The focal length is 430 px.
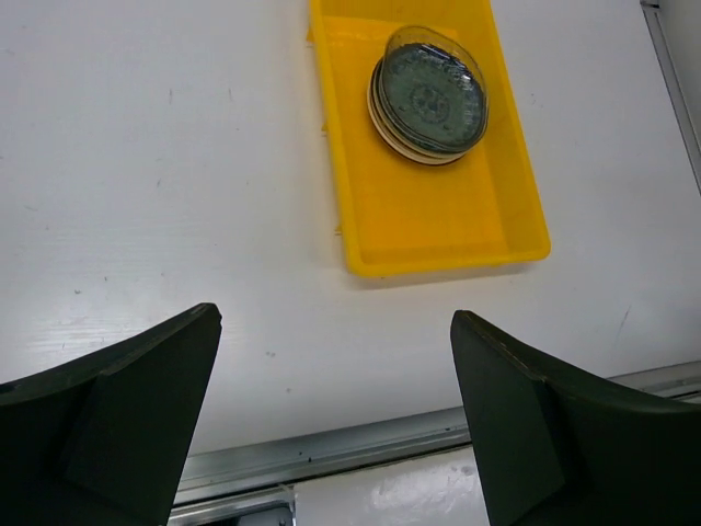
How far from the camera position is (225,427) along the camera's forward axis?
41.1cm

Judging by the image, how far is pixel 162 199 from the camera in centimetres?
44.1

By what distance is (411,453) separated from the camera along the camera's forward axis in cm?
45.9

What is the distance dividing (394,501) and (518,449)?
399 mm

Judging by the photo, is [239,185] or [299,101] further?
[299,101]

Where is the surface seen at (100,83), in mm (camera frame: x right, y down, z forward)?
(-264, -193, 449)

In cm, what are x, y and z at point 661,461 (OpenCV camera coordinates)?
(3.8, 2.4, 5.2)

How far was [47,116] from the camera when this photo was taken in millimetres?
426

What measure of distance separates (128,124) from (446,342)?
0.420 metres

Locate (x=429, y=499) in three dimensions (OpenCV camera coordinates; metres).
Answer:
(0.083, 0.242, 0.445)

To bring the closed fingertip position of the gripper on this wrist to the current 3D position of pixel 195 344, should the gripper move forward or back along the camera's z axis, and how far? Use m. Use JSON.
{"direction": "back", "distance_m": 0.021}

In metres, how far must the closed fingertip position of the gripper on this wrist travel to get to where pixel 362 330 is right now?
0.328

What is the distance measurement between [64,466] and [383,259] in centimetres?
43.7

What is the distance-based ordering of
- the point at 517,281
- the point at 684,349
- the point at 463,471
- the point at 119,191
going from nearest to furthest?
1. the point at 119,191
2. the point at 463,471
3. the point at 517,281
4. the point at 684,349

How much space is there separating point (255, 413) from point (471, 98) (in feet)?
1.467

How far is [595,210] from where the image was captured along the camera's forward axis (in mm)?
611

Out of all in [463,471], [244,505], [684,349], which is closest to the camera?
[244,505]

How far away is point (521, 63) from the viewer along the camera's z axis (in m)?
0.635

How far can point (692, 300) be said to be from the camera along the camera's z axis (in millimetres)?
628

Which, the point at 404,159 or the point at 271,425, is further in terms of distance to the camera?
the point at 404,159

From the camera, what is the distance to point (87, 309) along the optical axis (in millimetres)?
399

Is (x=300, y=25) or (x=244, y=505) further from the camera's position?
(x=300, y=25)

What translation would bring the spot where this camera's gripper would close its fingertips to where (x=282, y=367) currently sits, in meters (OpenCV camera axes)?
(-0.064, 0.086, 0.289)

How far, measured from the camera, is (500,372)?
3.95 inches

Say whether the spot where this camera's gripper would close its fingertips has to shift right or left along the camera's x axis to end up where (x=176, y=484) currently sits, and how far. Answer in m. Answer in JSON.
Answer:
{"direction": "left", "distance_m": 0.042}

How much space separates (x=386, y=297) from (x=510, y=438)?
395mm

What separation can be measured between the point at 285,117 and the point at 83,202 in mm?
232
